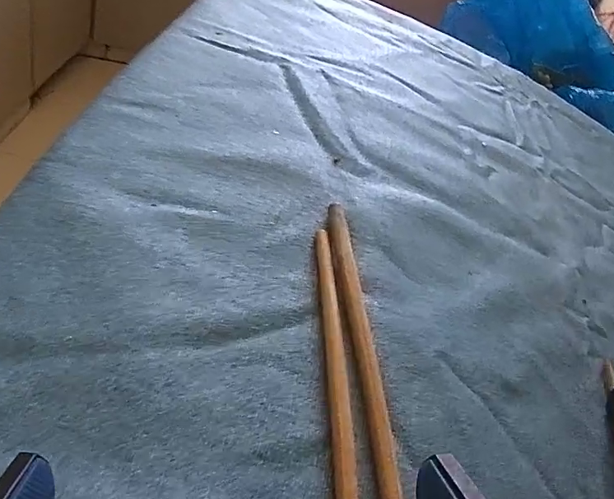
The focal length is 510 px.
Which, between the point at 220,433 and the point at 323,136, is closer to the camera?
the point at 220,433

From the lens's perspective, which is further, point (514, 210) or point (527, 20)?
point (527, 20)

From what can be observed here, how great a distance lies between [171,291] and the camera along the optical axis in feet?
0.61

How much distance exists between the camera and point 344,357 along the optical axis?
19.0 cm

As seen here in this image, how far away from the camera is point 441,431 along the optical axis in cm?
18.7

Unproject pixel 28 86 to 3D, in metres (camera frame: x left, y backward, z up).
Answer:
(0.767, -1.234, 0.492)

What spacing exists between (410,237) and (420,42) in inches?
11.74

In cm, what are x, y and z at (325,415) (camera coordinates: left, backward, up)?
(-0.7, -17.5, -5.9)

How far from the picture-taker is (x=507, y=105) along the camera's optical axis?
43.9cm

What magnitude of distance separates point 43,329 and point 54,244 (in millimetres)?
40

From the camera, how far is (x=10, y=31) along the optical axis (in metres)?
1.02

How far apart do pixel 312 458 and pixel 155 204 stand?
4.89 inches

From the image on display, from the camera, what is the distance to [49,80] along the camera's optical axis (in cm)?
141.3

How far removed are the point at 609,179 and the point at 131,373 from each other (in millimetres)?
469

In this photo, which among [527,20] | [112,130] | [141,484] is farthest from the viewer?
[527,20]

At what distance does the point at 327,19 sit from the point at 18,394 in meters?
0.40

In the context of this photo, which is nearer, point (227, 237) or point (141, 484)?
point (141, 484)

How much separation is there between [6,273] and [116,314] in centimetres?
4.6

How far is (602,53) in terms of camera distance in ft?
2.35

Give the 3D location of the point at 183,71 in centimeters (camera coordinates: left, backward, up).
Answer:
(7.2, -29.3, 11.2)

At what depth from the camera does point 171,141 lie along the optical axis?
244 millimetres

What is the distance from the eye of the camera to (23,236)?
17.7 centimetres

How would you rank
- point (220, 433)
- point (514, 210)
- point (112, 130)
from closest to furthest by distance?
1. point (220, 433)
2. point (112, 130)
3. point (514, 210)
